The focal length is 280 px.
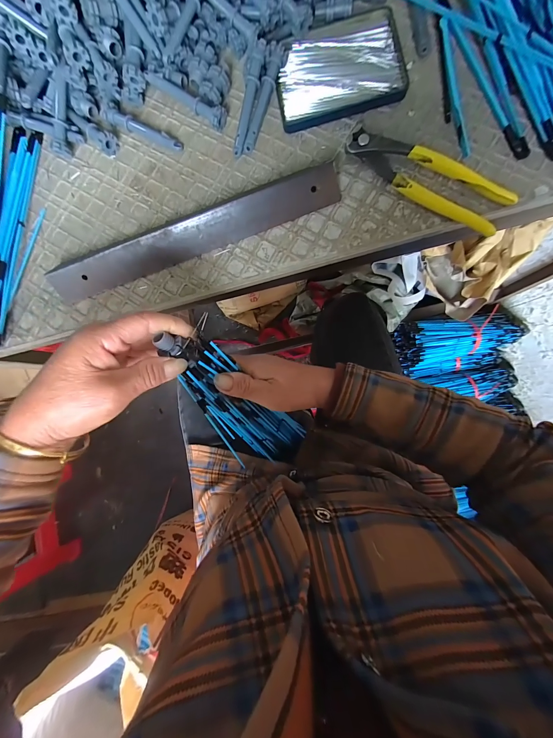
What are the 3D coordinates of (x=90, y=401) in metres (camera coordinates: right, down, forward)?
(-0.125, 0.022, 0.191)

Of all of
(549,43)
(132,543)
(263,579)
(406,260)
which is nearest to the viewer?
(263,579)

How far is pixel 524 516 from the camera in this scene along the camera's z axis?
0.205 metres

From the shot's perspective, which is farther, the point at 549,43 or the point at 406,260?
the point at 406,260

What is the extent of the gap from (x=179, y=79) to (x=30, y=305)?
298 millimetres

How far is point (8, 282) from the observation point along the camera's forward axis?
0.324 m

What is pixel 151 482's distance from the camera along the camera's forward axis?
109.0 centimetres

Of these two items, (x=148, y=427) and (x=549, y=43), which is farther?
(x=148, y=427)

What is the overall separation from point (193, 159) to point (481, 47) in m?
0.307

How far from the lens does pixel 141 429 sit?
3.601ft

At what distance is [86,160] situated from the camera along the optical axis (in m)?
0.333

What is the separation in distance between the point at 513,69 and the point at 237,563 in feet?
1.637

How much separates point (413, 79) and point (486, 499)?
16.19 inches

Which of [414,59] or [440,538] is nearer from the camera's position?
[440,538]

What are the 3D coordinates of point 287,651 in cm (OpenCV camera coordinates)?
(0.5, 12.7, 12.8)

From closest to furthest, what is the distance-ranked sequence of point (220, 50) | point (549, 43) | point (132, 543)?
point (549, 43)
point (220, 50)
point (132, 543)

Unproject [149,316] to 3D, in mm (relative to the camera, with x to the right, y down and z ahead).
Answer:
(-97, -40, 217)

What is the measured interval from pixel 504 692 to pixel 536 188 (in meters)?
0.375

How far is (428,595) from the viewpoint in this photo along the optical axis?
0.494ft

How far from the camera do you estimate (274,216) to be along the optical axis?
291 millimetres

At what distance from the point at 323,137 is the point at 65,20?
0.279 meters

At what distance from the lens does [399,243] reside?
28.5 cm

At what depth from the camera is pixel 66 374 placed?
187 millimetres
